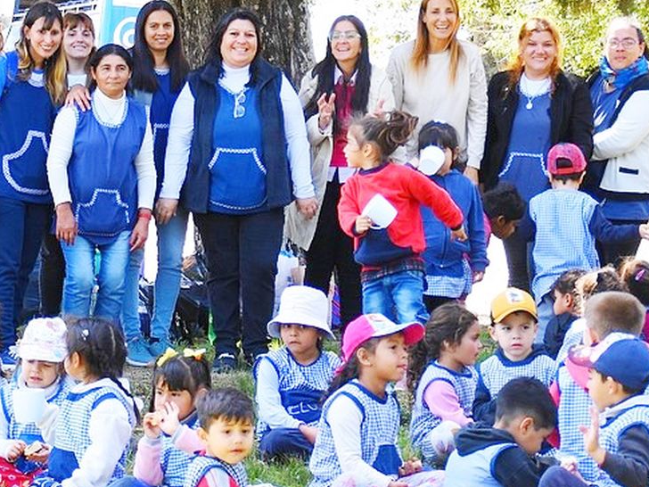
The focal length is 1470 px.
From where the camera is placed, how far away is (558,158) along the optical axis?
7063mm

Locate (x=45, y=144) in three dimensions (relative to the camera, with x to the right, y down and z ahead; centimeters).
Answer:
(-138, -49, 726)

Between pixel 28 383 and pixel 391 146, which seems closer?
pixel 28 383

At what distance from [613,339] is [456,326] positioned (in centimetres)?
118

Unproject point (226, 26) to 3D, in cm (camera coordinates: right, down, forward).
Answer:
(-48, -107, 723)

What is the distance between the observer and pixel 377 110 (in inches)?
293

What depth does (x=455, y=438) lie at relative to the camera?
4.91 m

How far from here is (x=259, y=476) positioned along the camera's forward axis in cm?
559

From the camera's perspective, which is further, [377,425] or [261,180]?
[261,180]

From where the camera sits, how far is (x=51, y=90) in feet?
23.9

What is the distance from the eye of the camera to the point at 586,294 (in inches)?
240

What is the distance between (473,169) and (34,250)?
7.44ft

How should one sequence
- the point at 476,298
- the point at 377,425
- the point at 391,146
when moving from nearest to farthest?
the point at 377,425, the point at 391,146, the point at 476,298

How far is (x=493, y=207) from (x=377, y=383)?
232 centimetres

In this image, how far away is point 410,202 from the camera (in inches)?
265

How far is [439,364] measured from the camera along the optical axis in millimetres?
5700

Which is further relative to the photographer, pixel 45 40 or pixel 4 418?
pixel 45 40

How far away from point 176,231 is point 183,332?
36.8 inches

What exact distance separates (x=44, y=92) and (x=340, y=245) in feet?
5.69

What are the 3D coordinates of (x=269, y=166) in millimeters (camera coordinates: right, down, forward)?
(-270, -380, 7252)

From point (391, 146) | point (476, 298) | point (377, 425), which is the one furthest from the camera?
point (476, 298)

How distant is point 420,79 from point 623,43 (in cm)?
103

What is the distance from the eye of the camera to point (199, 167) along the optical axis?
287 inches
